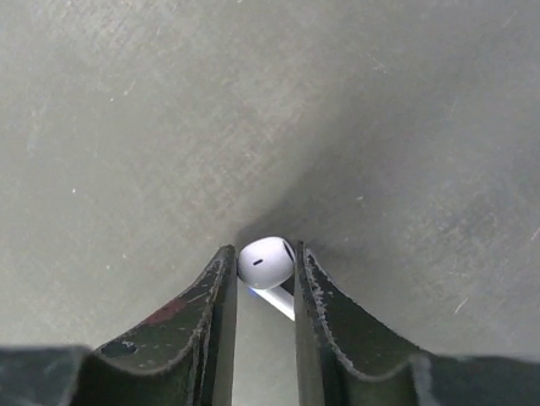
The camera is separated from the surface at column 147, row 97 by 0.150 m.
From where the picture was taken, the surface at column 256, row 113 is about 0.145 m away.
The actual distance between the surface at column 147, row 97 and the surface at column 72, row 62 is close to 0.028 m.
